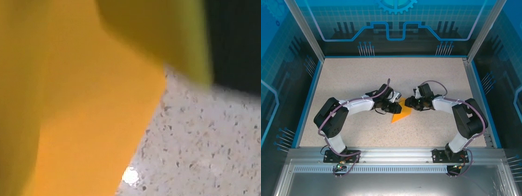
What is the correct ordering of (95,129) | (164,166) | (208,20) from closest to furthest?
1. (208,20)
2. (95,129)
3. (164,166)

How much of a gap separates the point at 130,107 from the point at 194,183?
0.057 m

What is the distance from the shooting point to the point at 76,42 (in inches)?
5.60

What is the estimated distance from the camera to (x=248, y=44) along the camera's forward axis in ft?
0.231

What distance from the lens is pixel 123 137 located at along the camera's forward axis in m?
0.158

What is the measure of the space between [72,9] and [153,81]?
0.049 m

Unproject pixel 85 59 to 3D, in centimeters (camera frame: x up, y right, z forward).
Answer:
(1.5, -1.8, 14.5)

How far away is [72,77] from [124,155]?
4.2 centimetres

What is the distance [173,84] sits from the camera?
17.3 centimetres

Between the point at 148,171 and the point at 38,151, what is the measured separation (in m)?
0.054

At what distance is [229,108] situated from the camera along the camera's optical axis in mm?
198

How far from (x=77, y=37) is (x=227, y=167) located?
4.40 inches

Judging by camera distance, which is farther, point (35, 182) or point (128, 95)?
point (128, 95)

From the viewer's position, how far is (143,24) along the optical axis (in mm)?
85

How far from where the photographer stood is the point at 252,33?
0.069 meters

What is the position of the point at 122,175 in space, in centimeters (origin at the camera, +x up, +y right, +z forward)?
(-3.4, -0.3, 15.8)

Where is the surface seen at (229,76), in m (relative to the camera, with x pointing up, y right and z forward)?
(0.004, 0.020, 0.075)

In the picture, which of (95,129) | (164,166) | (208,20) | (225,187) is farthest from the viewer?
(225,187)

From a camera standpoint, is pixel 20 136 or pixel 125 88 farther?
pixel 125 88

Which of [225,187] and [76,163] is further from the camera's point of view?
[225,187]

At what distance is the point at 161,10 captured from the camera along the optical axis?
0.077 meters

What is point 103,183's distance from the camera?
153 mm

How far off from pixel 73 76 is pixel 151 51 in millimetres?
63
